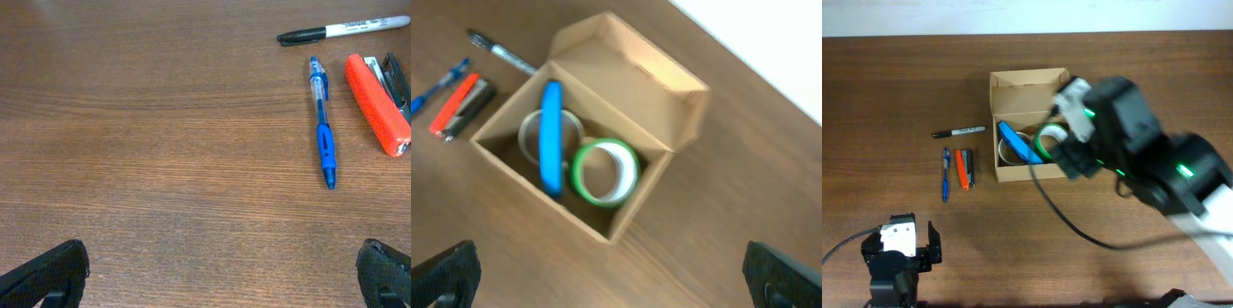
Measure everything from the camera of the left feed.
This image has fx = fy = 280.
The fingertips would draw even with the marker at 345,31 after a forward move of 24.9 centimeters.
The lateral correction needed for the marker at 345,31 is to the right.
